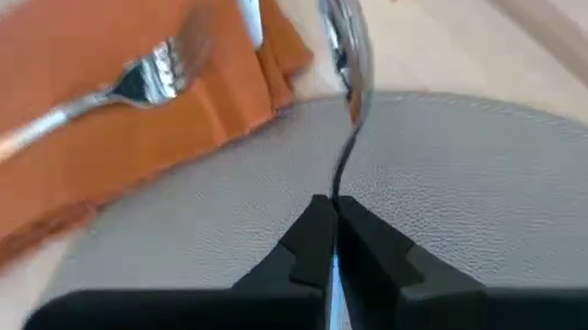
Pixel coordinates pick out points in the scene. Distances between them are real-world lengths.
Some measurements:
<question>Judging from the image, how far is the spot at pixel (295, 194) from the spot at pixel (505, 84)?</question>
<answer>3.7 inches</answer>
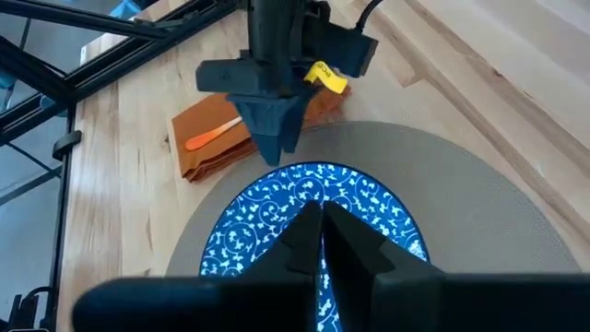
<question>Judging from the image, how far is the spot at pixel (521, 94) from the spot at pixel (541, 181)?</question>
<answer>3.7 inches</answer>
